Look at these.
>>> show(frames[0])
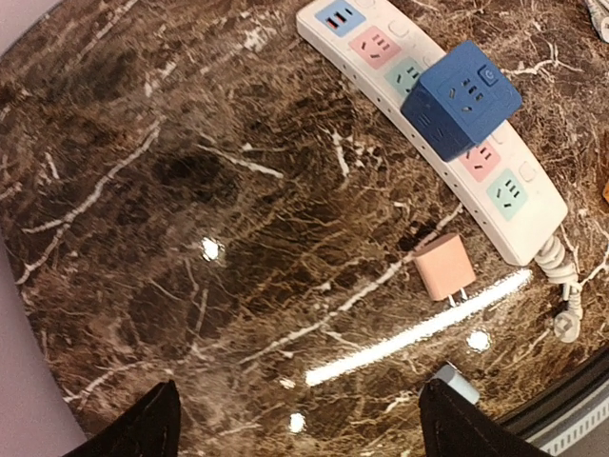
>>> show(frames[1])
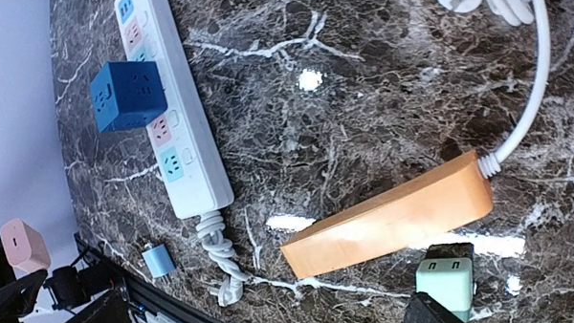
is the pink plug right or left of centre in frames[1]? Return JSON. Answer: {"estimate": "left"}
